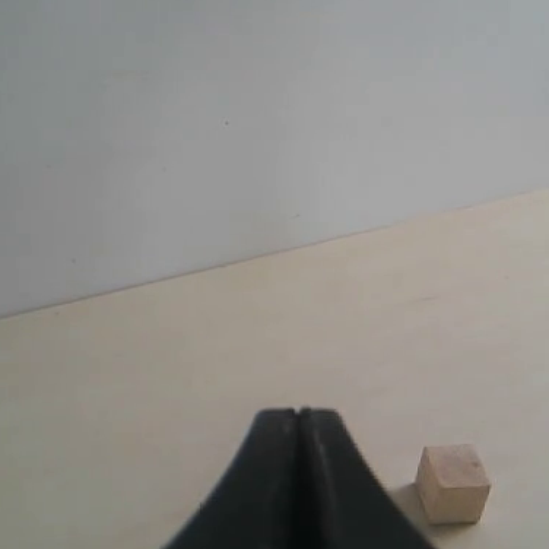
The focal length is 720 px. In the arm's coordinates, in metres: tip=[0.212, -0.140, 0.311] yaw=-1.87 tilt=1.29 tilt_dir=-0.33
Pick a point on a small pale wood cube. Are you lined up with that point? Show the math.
Small pale wood cube: pixel (453, 485)
Spot straight below the gripper: below the image
Offset right in the image ≈ 0.137 m
Offset up in the image ≈ 0.234 m
Image right, in the arm's axes = (cos(yaw), sin(yaw)) = (cos(-1.87), sin(-1.87)) = (-0.295, -0.956)
Image up, in the arm's axes = (-sin(yaw), cos(yaw)) = (0.956, -0.295)
Move = offset right · image right + offset up · image up = 0.137 · (-0.295, -0.956) + 0.234 · (0.956, -0.295) = (0.183, -0.200) m
Target = tip + move = (0.212, -0.140) + (0.183, -0.200) = (0.395, -0.340) m
Distance to move = √(0.183² + (-0.200)²) = 0.271 m
Lined up (within 0.02 m)? 0.271 ≥ 0.02, so no
